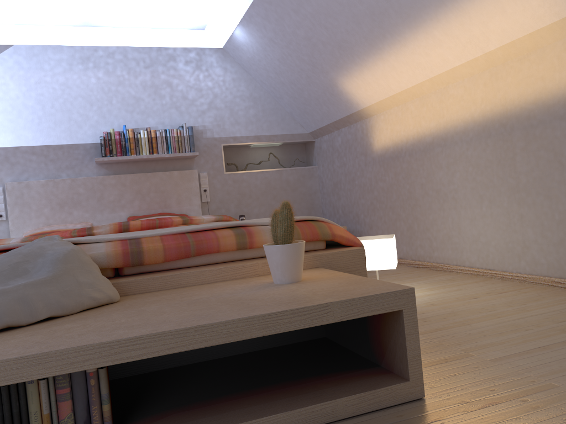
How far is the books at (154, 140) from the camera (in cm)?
457.1
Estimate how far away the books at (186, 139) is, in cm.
467.6
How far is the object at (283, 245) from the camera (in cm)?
166.0
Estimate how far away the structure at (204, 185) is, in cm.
483.5
